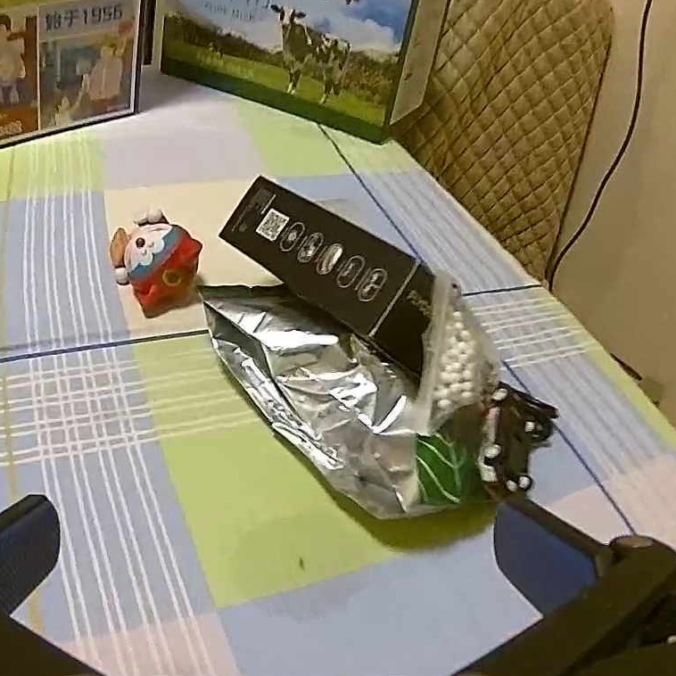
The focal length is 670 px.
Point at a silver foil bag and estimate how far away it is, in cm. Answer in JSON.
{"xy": [348, 408], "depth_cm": 31.6}
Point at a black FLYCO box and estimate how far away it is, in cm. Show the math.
Location: (333, 264)
Edges: (317, 306), (369, 231)
Span in pixels = √((369 - 317)² + (306 - 231)²) = 91 px
Actual span ≈ 4.5 cm
Distance = focal length · actual span / span in pixels = 670 · 4.5 / 91 = 33.1 cm
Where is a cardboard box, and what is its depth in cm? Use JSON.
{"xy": [313, 14], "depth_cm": 58.6}
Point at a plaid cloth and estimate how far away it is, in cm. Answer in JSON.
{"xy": [20, 373], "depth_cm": 35.2}
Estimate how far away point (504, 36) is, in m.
0.798
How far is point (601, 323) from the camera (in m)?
1.011
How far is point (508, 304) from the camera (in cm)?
46.6
